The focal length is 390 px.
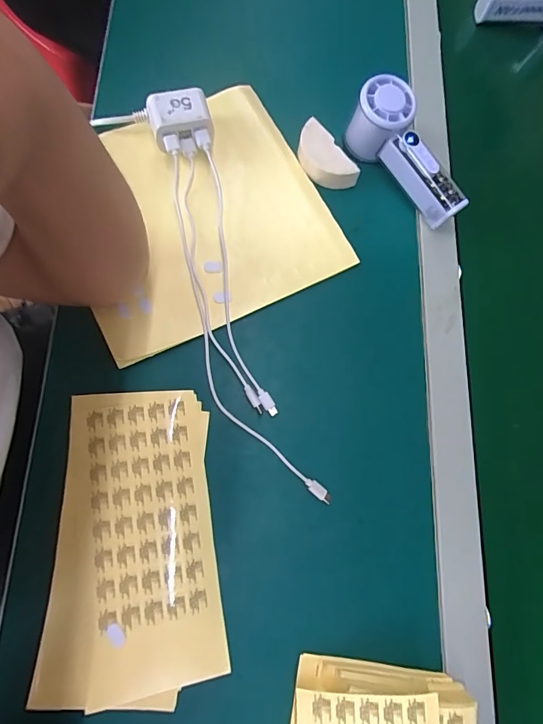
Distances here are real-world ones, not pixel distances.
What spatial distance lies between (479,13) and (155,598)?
74.5cm

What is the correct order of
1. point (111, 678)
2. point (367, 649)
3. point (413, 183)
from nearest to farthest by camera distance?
point (111, 678)
point (367, 649)
point (413, 183)

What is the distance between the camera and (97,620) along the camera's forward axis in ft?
0.96

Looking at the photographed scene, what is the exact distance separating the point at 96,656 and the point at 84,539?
3.29 inches

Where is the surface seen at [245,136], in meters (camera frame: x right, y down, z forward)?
(-0.027, -0.239, 0.412)

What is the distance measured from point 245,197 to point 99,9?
0.47m

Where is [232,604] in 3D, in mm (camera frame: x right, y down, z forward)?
(-32, 199, 318)

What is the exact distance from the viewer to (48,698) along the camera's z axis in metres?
0.28

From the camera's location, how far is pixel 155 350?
1.119 feet

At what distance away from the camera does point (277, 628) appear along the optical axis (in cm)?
31.7

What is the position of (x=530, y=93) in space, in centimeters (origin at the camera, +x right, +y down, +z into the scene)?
(39.4, -40.8, 59.0)

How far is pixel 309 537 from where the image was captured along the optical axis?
0.33 metres

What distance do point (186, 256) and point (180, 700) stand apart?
36.7 centimetres

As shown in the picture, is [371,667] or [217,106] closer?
[371,667]

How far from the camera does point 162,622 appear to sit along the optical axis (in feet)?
0.98

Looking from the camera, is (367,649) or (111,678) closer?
(111,678)

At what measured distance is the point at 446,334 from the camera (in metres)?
0.39

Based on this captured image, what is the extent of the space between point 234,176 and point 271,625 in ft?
1.38

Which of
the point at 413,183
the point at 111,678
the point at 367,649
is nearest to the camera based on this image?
the point at 111,678

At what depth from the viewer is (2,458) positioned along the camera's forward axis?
0.30m

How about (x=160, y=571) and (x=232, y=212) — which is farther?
(x=232, y=212)

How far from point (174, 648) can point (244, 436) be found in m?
0.17

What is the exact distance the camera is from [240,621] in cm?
31.5
